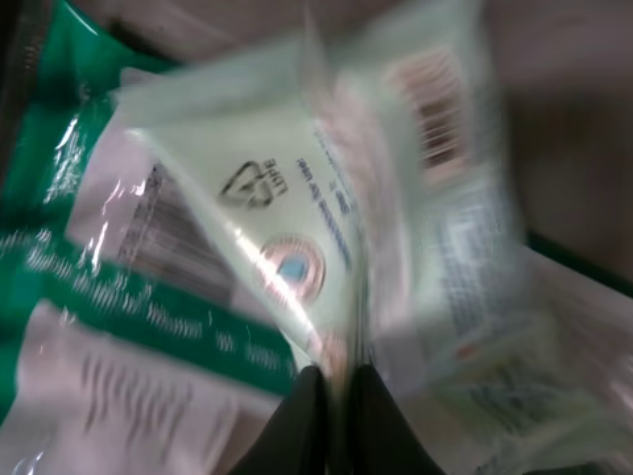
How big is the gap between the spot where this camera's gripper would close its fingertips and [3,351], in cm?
8.8

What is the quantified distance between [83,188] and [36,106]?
22mm

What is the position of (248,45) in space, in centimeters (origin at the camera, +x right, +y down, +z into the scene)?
(-1.8, -5.2, 11.6)

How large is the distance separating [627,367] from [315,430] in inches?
4.15

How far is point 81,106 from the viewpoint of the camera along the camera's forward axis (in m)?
0.11

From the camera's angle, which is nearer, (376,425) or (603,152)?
(376,425)

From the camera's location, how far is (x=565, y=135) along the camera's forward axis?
0.400 feet

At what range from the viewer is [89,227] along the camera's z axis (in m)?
0.11

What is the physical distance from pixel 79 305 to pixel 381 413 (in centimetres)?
8.5

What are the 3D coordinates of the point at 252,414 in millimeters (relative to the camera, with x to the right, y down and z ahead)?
(-17, 48, 116)

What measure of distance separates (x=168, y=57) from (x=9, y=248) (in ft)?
0.21

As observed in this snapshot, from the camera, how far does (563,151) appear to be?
4.83 inches

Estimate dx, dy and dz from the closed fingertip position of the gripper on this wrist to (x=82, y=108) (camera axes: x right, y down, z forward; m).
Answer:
(-0.062, -0.066, 0.014)

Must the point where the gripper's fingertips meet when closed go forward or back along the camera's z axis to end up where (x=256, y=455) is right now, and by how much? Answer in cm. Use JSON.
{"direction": "back", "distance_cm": 3.6}

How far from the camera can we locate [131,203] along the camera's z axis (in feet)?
0.36

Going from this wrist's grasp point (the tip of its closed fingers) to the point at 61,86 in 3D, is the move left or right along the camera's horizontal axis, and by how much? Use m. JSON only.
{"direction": "left", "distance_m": 0.066}

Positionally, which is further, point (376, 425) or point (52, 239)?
point (52, 239)

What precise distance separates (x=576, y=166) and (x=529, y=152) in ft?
0.06

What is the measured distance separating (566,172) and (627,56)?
36 mm

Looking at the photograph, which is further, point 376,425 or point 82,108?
point 82,108

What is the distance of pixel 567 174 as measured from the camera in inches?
4.86

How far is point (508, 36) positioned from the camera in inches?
4.58

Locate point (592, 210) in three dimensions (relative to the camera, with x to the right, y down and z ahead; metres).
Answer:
(0.084, -0.008, 0.126)

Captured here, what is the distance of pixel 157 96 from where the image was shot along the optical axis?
0.11 meters

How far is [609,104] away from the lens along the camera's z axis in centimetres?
12.0
